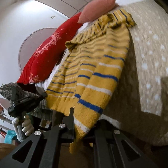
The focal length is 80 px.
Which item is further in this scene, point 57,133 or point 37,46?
point 37,46

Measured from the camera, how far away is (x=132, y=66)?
0.143 m

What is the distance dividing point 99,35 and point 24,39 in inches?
66.17

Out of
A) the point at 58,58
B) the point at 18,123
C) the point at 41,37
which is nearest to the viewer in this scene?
the point at 18,123

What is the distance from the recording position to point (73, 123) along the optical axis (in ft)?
0.271

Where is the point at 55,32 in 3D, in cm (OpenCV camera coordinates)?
(-29.0, -56.7, 68.5)

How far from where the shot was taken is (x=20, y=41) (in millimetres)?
1081

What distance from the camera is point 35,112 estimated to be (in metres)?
0.529

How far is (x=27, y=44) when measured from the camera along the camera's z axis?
3.791 feet

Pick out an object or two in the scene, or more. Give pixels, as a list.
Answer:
- sweater (96,72)

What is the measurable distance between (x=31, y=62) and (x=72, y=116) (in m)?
0.818

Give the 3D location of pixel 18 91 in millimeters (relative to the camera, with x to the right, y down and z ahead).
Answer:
(-268, 26, 246)

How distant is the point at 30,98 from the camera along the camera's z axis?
0.250m

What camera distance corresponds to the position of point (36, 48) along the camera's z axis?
1.287 m

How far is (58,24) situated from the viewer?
1.661 meters

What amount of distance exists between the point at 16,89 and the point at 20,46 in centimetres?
149.9

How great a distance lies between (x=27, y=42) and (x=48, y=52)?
1.145m

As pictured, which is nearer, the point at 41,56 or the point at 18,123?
the point at 18,123
